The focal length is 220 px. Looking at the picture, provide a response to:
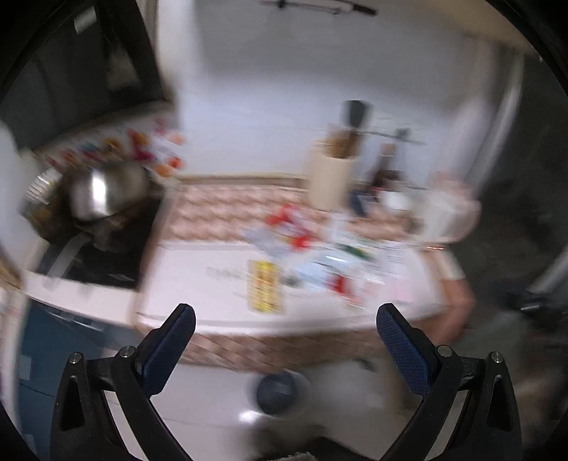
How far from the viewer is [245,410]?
78.9 centimetres

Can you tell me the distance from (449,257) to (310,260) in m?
0.522

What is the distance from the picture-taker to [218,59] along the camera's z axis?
46.0 cm

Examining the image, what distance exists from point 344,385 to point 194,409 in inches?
30.05

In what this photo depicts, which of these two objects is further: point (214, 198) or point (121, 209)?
point (214, 198)

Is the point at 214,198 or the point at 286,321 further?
the point at 214,198

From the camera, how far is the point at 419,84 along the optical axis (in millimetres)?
507

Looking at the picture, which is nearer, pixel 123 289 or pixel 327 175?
pixel 123 289

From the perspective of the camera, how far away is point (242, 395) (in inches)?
33.12

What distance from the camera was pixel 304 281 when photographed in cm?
53.6

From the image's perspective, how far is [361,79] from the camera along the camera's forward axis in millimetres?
526

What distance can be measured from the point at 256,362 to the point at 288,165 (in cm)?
67.2

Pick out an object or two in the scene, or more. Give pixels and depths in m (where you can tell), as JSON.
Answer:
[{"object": "red-and-white wrapper", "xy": [291, 227], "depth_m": 0.658}, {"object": "dark liner", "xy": [277, 392]}, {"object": "yellow packet", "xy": [265, 291], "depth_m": 0.508}]

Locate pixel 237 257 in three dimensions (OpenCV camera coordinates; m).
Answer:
(-0.120, 0.057, 0.566)

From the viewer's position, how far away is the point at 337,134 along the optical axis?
21.82 inches

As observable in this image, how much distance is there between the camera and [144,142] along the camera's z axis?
62.3 centimetres

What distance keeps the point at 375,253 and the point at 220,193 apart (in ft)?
1.797

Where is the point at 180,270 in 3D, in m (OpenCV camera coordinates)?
(-0.266, 0.090, 0.518)
